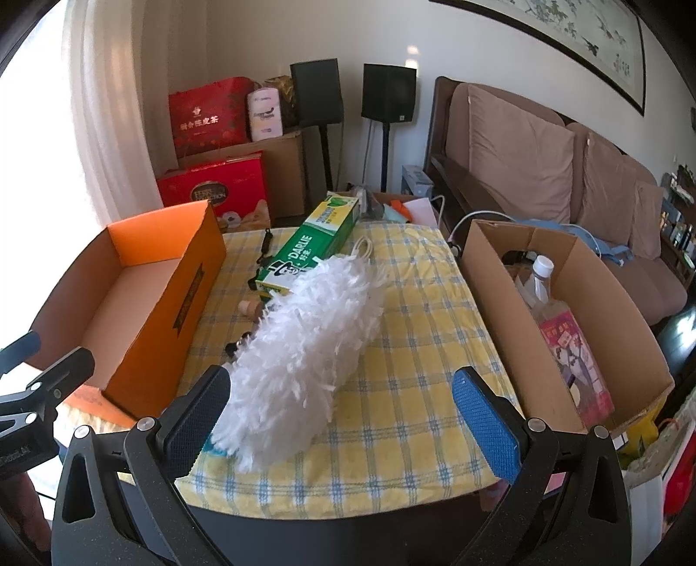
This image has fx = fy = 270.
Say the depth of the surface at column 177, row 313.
23 cm
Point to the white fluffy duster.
column 313, row 343
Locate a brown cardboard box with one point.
column 491, row 296
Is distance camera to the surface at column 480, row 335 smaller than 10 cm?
No
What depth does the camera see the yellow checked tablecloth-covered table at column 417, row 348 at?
27 cm
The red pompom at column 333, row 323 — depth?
Not in frame
